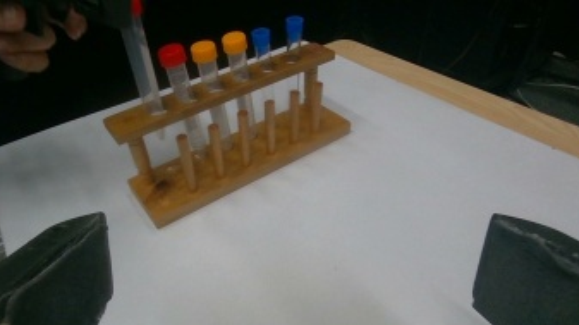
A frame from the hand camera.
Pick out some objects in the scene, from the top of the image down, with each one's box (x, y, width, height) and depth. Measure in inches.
- blue capped test tube: [285, 15, 19, 47], 13.9 in
- blue capped test tube: [251, 28, 24, 73], 13.4 in
- wooden test tube rack: [103, 43, 247, 186], 13.9 in

